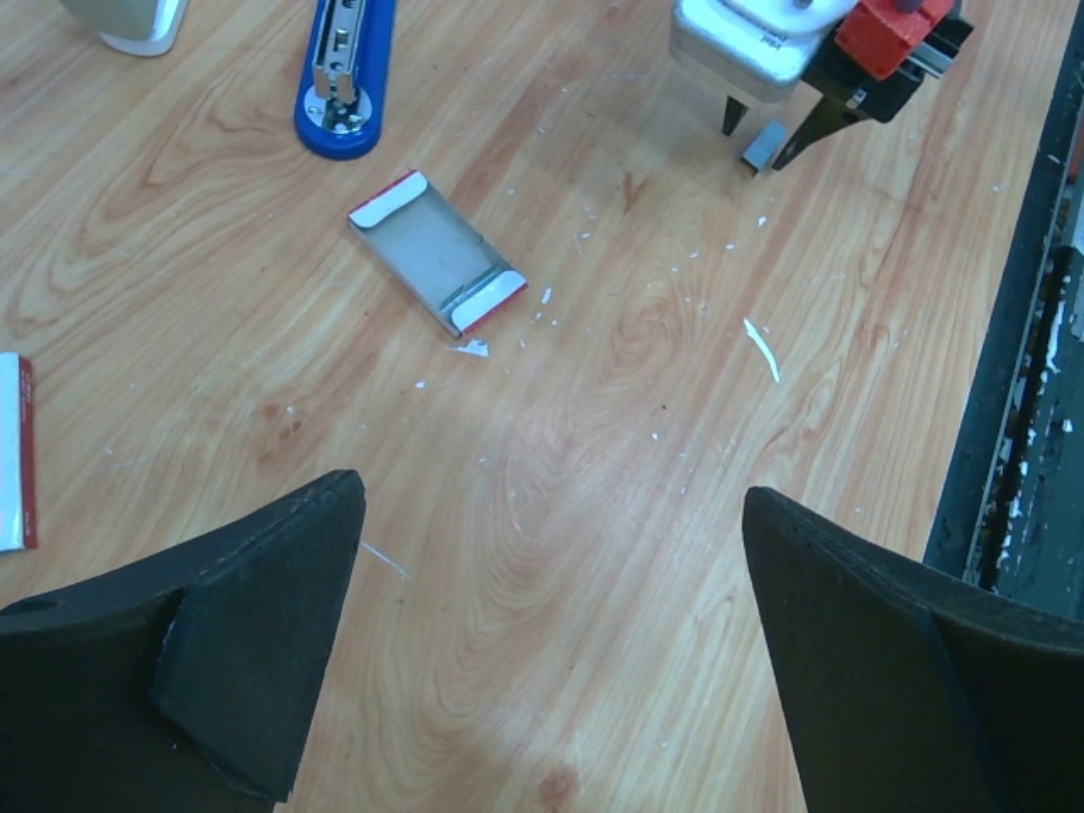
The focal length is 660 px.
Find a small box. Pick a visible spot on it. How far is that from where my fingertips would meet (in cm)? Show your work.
Where the fingertips would meet: pixel (548, 495), depth ≈ 14.9 cm
Small box: pixel (17, 376), depth ≈ 22.6 cm
Forward = object depth - fingertip depth = 22.6 - 14.9 = 7.7 cm
Right of the fingertips ≈ -18.4 cm
Down from the fingertips ≈ -3.1 cm
Total distance = sqrt(forward^2 + right^2 + down^2) = sqrt(7.7^2 + (-18.4)^2 + (-3.1)^2) = 20.2 cm
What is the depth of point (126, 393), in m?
0.245
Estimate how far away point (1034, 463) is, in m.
0.336
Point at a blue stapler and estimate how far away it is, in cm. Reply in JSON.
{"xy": [344, 77], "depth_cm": 26.7}
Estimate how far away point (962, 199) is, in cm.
37.8
